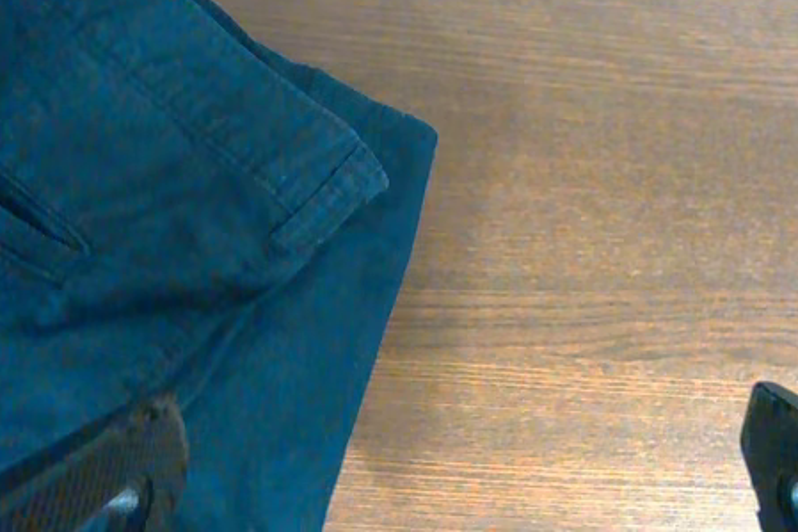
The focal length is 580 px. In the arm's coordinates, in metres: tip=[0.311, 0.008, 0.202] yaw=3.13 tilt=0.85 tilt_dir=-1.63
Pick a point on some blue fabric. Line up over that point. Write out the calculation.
Blue fabric: at (150, 244)
Going straight down, the gripper lands at: (444, 439)
Error right in the picture ≈ -0.103 m
Error up in the picture ≈ 0.058 m
Picture right, in the arm's axes = (cos(yaw), sin(yaw)) = (cos(3.13), sin(3.13)) = (-1.000, 0.012)
Picture up, in the arm's axes = (-sin(yaw), cos(yaw)) = (-0.012, -1.000)
Move = error right * picture right + error up * picture up = -0.103 * (-1.000, 0.012) + 0.058 * (-0.012, -1.000) = (0.102, -0.059) m
Goal = tip + move = (0.311, 0.008) + (0.102, -0.059) = (0.413, -0.051) m
Length of the move = sqrt(0.102^2 + (-0.059)^2) = 0.118 m
Lined up before the move (within 0.02 m)? 0.118 >= 0.02, so no
